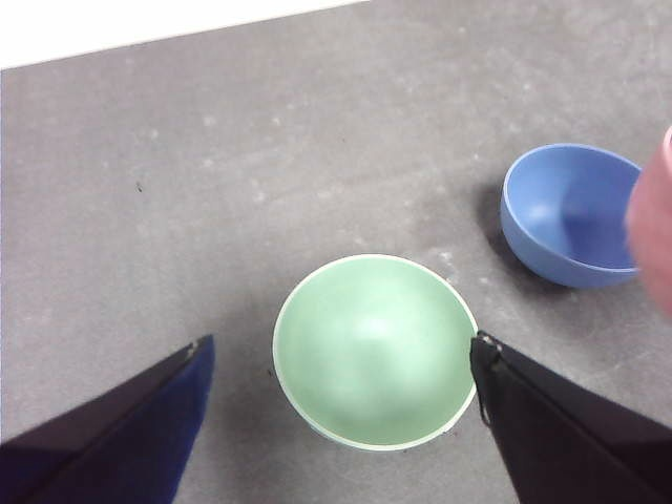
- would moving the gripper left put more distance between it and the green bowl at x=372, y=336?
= Yes.
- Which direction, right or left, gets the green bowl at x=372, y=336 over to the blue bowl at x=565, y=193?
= right
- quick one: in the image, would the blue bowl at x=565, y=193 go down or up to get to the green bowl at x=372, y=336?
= down
